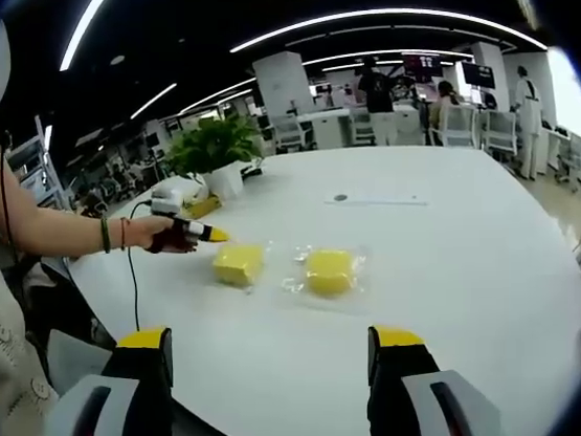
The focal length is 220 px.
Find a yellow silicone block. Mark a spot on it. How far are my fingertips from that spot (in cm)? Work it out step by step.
Where the fingertips would meet: pixel (287, 323), depth ≈ 12.8 cm
Yellow silicone block: pixel (329, 276), depth ≈ 33.1 cm
Forward = object depth - fingertip depth = 33.1 - 12.8 = 20.3 cm
Right of the fingertips ≈ 8.1 cm
Down from the fingertips ≈ 1.1 cm
Straight-line distance = √(forward² + right² + down²) = √(20.3² + 8.1² + 1.1²) = 21.9 cm
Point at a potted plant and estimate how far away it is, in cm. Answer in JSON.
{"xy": [210, 150], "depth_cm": 65.6}
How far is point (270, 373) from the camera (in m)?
0.255
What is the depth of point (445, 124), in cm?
161.1
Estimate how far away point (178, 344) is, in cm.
33.0
